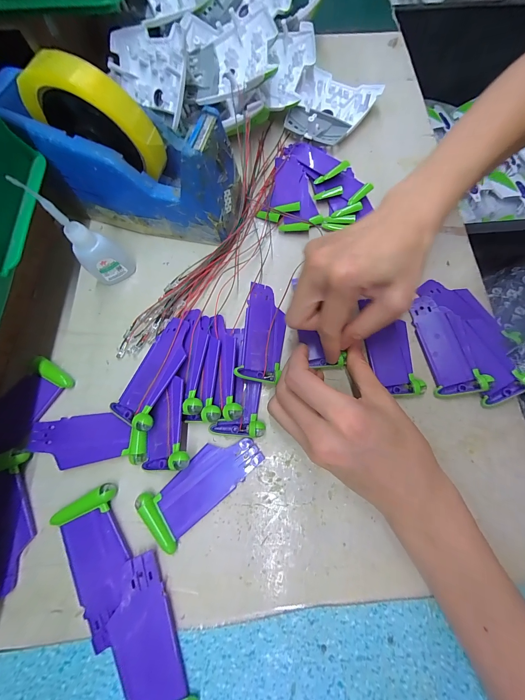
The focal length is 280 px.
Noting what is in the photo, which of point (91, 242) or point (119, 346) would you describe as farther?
point (119, 346)

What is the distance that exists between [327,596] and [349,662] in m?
0.035

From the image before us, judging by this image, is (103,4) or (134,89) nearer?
(103,4)

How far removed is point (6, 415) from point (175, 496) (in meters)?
0.155

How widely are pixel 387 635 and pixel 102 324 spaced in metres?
0.322

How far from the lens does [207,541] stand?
0.707 ft

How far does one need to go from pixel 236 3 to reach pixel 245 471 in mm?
502

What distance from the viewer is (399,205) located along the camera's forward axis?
0.606 ft

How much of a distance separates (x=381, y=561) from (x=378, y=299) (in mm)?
183

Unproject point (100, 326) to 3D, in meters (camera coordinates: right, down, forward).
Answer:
(-0.149, -0.026, 0.267)

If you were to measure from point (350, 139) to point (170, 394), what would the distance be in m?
0.346

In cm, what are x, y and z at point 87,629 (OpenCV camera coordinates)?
(-11.2, 18.0, 20.7)

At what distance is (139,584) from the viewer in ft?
0.674

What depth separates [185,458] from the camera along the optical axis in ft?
0.690

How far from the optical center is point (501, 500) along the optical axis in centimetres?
20.7

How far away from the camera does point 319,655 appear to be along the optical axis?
0.637ft

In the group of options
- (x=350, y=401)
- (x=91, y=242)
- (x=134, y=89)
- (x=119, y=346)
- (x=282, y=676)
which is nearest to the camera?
(x=350, y=401)

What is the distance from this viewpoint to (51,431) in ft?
0.786

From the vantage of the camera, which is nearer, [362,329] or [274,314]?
[362,329]

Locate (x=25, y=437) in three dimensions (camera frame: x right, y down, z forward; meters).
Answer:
(-0.184, 0.065, 0.237)

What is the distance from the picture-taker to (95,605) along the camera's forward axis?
0.683 ft

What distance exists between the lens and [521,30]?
0.415m

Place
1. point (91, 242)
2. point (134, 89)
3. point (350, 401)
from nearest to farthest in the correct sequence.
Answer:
point (350, 401) < point (91, 242) < point (134, 89)
